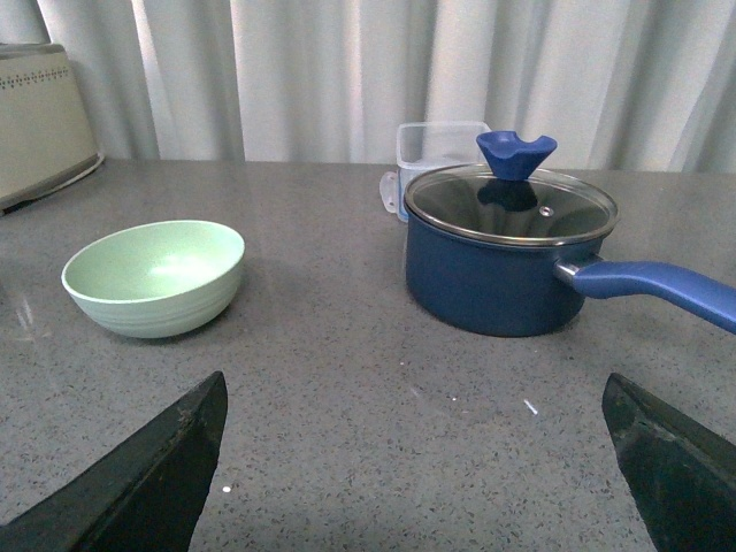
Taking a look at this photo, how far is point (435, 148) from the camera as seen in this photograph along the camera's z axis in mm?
728

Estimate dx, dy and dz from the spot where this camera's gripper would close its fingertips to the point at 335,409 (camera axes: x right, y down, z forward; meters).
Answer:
(-0.030, 0.061, 0.198)

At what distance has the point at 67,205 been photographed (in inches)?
24.10

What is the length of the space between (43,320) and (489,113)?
650 millimetres

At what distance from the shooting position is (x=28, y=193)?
607 millimetres

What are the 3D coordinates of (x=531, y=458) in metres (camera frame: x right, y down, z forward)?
(0.095, 0.103, 0.266)

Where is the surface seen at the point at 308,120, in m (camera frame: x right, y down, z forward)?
(-0.100, -0.270, 0.764)

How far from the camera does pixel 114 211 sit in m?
0.594

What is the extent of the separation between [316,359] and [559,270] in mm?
185

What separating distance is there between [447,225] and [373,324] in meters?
0.104

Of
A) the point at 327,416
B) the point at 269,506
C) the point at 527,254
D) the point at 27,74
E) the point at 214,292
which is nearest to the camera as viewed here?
the point at 269,506

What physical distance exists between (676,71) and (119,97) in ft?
2.891

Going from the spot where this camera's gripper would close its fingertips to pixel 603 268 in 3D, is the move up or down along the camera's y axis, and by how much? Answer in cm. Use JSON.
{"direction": "up", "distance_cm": 3.1}

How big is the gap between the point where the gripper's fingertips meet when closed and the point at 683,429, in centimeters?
5.2

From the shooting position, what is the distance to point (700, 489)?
7.4cm

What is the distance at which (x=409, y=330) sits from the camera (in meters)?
0.372

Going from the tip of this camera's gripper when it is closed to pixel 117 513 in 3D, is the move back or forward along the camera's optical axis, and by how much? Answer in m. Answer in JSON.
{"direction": "back", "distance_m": 0.037}

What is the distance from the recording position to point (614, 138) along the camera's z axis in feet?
2.436

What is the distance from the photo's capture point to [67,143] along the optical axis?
0.677 metres

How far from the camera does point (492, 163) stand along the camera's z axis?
36.0 cm

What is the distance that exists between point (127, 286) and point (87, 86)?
52.4 centimetres

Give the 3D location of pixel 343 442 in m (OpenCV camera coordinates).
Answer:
(-0.015, 0.097, 0.275)

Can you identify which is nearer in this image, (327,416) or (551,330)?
(327,416)

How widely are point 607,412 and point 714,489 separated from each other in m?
0.028

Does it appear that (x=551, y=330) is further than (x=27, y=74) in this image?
No

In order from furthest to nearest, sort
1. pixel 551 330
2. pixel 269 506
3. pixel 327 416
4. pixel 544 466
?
pixel 551 330
pixel 327 416
pixel 544 466
pixel 269 506

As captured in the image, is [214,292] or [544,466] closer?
[544,466]
